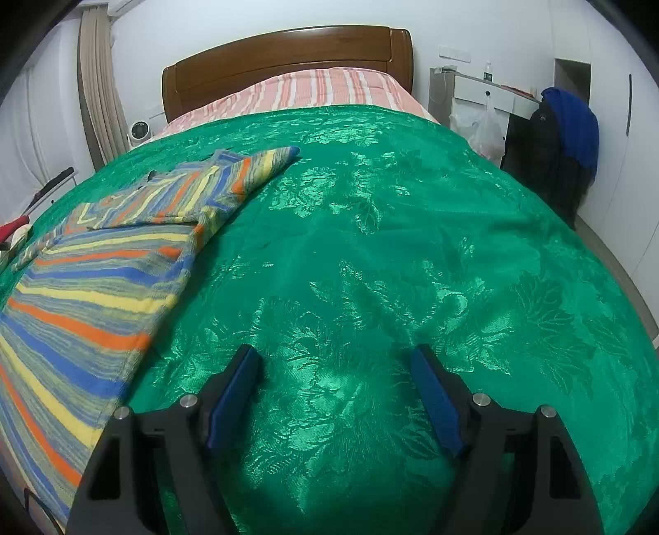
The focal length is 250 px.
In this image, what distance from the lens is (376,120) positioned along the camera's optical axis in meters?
0.473

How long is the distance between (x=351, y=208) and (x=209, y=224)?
4.25 inches

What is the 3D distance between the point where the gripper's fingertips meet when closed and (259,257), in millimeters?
74

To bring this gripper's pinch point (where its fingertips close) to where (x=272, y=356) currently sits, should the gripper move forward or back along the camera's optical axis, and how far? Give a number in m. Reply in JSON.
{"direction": "back", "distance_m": 0.026}

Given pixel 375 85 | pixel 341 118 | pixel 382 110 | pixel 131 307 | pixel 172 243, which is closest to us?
pixel 131 307

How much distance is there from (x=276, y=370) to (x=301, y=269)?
0.061m

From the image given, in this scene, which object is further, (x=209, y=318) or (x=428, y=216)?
(x=428, y=216)

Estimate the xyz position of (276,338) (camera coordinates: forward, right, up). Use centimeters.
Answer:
(11.0, -2.6, -2.5)

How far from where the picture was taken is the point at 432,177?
0.228m

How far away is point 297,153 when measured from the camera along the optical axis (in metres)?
0.285

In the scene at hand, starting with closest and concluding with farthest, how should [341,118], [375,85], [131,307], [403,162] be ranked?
[131,307] → [403,162] → [341,118] → [375,85]

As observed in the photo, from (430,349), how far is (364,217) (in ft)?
0.375

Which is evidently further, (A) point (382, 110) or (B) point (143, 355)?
(A) point (382, 110)

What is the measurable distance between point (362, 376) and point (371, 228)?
104 mm

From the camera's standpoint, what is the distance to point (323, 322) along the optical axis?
4.52 inches

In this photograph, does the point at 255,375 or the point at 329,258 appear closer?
the point at 255,375

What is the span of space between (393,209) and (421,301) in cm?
9.2

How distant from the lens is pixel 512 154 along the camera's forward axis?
3.789 ft

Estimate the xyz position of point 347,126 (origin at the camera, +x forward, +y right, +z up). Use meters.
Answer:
(0.411, 0.022, 0.296)

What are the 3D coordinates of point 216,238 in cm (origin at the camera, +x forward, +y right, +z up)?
(16.9, -8.7, 3.2)

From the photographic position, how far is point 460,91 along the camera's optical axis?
0.988 metres

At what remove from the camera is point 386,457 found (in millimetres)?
72

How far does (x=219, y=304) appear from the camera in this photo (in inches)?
4.91

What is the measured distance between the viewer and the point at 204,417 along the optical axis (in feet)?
0.200

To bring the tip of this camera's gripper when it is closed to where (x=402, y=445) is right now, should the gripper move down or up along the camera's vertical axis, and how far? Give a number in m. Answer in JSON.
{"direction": "down", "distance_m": 0.021}

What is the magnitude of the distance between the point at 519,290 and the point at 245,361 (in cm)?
14.4

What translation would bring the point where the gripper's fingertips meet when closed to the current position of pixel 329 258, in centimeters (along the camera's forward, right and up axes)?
(1.7, -0.4, 5.0)
